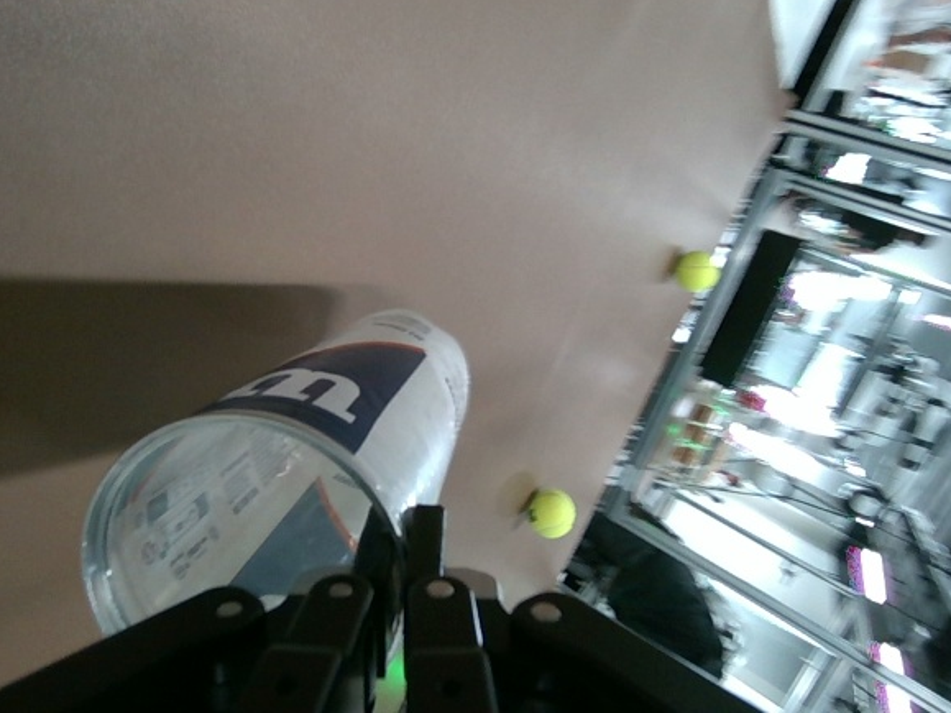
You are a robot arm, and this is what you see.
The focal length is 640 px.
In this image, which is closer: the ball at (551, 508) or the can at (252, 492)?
can

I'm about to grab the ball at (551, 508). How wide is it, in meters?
0.067

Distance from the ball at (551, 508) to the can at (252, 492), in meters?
0.763

